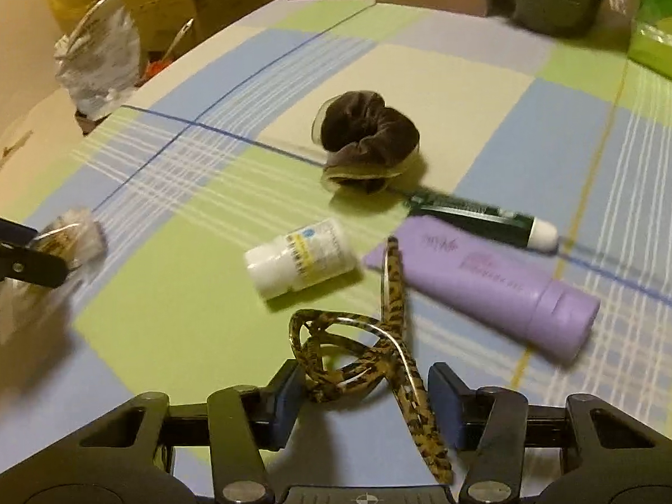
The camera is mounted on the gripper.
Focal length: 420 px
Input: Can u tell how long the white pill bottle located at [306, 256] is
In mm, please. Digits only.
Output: 47
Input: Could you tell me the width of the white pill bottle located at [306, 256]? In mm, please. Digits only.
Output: 26
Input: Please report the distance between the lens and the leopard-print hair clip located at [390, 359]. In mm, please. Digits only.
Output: 150
